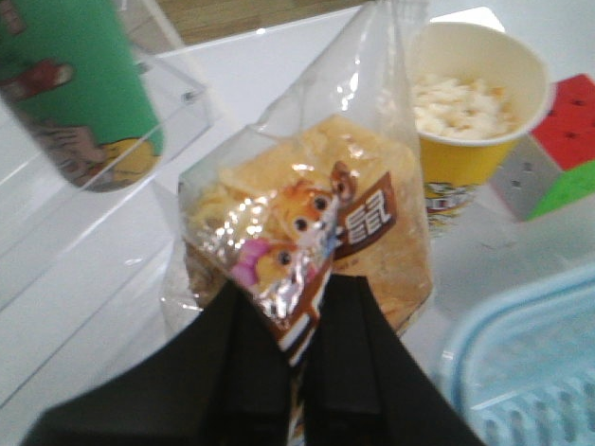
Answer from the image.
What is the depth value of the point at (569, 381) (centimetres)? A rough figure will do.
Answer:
Approximately 39 centimetres.
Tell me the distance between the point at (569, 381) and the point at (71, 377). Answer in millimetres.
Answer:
The distance is about 420 millimetres.
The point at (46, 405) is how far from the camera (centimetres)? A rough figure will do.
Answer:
I'd estimate 40 centimetres.
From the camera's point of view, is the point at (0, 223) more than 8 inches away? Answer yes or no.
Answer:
Yes.
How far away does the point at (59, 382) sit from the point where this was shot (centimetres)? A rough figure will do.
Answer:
42 centimetres, roughly.
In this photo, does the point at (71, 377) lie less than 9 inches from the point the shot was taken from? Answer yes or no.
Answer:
No.
